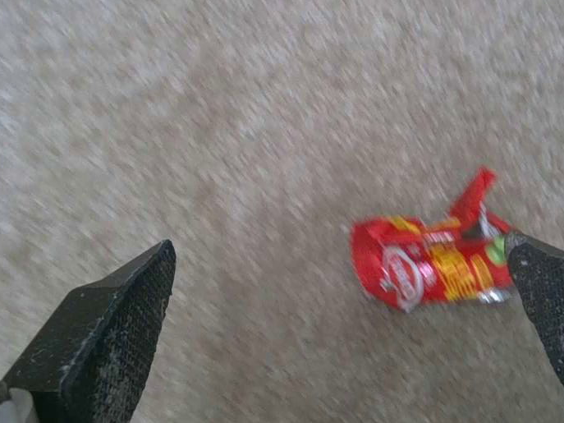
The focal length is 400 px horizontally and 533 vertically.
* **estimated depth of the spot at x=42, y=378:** 2.9in
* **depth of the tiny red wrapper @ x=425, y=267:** 6.2in
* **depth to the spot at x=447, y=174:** 7.0in
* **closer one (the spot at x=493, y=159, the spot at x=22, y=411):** The spot at x=22, y=411
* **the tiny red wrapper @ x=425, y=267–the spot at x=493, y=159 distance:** 2.3in
